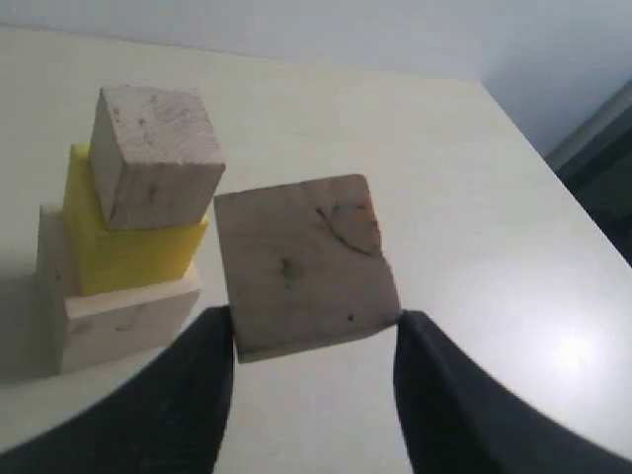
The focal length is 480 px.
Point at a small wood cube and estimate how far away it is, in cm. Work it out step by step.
Position in the image: (300, 261)
Edges: (225, 280), (383, 253)
Span in the image = sqrt((383 - 225)**2 + (280 - 253)**2) = 160 px
True span ~ 3.7 cm
Depth = focal length * true span / span in the image = 480 * 3.7 / 160 = 11.1 cm
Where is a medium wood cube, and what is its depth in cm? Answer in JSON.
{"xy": [153, 152], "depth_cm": 22.3}
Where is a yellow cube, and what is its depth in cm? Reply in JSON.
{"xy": [129, 247], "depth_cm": 26.3}
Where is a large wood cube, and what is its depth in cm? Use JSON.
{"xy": [119, 311], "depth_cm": 29.2}
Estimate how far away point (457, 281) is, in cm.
55.4
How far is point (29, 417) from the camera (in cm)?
30.5
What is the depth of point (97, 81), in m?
0.50
